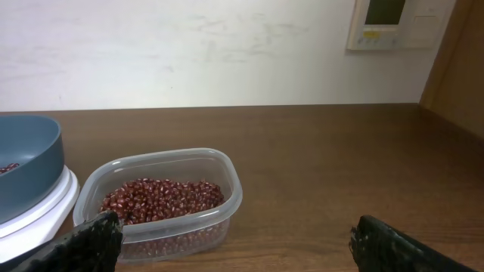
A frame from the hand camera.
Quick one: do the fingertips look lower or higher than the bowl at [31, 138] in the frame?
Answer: The fingertips are lower in the frame.
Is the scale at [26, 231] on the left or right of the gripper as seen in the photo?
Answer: Hmm, left.
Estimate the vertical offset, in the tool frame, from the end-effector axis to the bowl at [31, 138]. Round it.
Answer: Shift 7 cm down.
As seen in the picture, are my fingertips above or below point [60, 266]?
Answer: In the picture, the fingertips are above point [60, 266].
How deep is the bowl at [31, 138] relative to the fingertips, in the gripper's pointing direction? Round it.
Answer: Still 23 cm.
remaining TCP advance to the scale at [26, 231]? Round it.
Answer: The scale at [26, 231]: 12 cm.
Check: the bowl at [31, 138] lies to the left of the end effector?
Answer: yes
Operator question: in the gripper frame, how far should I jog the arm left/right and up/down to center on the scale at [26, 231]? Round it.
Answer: Go 23 cm left and 13 cm down.
